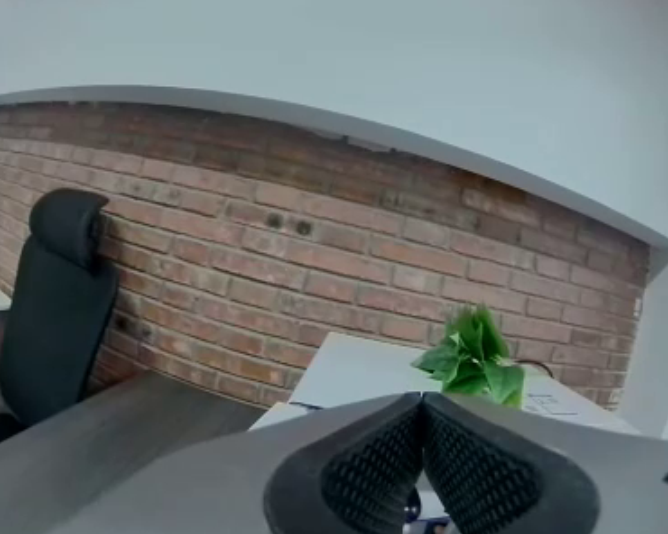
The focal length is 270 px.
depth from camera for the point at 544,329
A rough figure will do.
The point at 544,329 sits about 56 centimetres away.
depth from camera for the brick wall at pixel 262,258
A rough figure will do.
The brick wall at pixel 262,258 sits about 65 centimetres away.
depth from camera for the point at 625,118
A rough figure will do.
The point at 625,118 sits about 40 centimetres away.
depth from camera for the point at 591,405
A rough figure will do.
The point at 591,405 sits about 25 centimetres away.
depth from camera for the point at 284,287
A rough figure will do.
The point at 284,287 sits about 64 centimetres away.
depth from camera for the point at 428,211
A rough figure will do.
The point at 428,211 sits about 60 centimetres away.
